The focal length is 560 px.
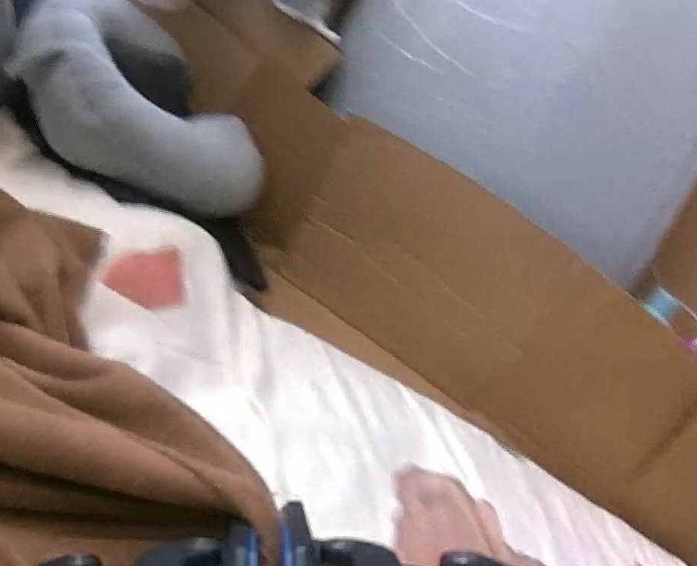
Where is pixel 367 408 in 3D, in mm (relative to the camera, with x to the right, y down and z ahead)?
(18, 108, 474)

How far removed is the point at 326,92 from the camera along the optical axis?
67.0cm

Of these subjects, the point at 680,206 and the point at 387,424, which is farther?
the point at 680,206

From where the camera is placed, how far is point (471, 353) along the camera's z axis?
620 millimetres

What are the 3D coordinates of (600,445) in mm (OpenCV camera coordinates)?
(288, 171, 562)

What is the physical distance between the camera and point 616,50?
21.29 inches

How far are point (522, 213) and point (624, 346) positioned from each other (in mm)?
179

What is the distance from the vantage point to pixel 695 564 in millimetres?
517

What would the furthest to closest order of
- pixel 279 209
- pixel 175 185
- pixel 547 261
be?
pixel 279 209 → pixel 547 261 → pixel 175 185

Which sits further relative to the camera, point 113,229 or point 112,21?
point 112,21

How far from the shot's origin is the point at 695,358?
512 mm

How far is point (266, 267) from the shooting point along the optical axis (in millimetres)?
685

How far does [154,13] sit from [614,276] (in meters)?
0.63

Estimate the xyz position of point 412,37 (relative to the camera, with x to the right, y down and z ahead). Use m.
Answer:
(0.082, -0.295, 0.620)

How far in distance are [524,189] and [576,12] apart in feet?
0.73

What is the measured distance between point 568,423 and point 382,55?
1.560ft

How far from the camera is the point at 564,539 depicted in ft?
1.50

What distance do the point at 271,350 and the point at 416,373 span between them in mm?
224

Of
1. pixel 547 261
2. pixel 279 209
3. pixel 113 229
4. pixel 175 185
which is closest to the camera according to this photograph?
pixel 113 229

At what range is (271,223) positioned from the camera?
0.70 m

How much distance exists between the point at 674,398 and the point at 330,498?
40.6cm

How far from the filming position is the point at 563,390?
57.8 centimetres
